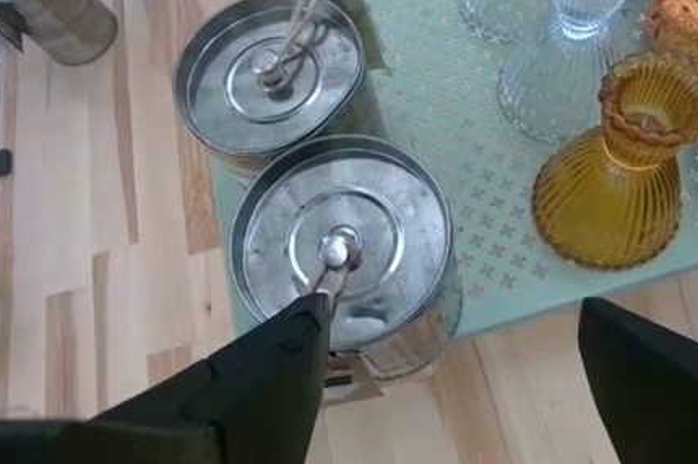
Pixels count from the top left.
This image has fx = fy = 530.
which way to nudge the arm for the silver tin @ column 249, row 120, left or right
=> left
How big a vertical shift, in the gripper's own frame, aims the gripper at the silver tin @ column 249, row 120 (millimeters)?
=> up 23 mm
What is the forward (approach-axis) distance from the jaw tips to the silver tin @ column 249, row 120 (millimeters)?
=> 106 mm
